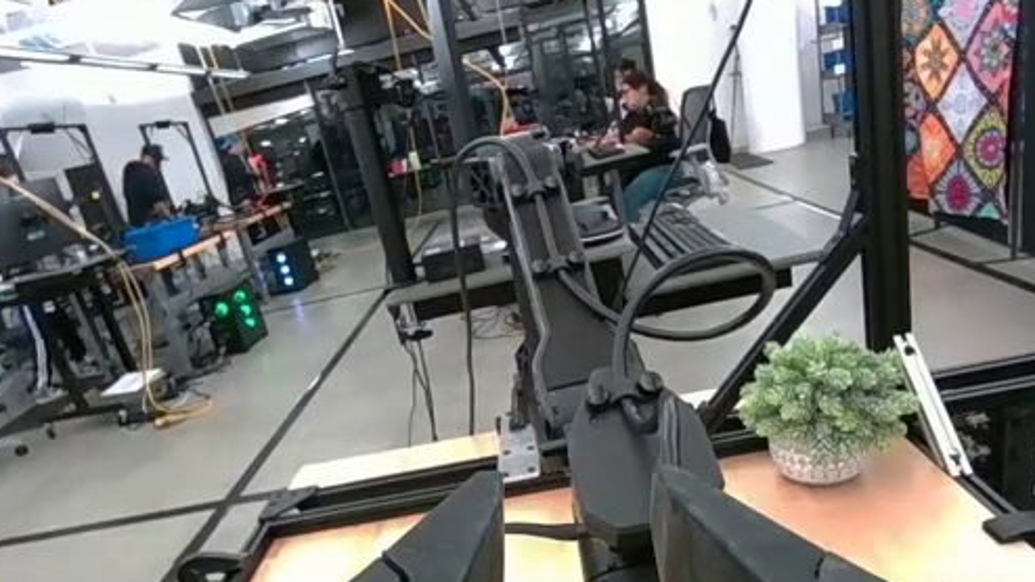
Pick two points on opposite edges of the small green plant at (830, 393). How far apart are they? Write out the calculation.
Real size ≈ 11.3 cm
Opposite edges: (814, 451), (847, 339)
Size in the image = √((847 − 814)² + (451 − 339)²) = 117 px
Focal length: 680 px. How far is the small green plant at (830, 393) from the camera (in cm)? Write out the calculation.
Distance from the camera = focal length × real size ÷ size in the image = 680 × 11.3 ÷ 117 = 65.7 cm
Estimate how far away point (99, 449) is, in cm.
370.9
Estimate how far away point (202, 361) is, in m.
4.831
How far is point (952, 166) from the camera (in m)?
3.623
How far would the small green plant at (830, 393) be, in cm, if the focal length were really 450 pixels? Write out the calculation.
Distance from the camera = focal length × real size ÷ size in the image = 450 × 11.3 ÷ 117 = 43.5 cm
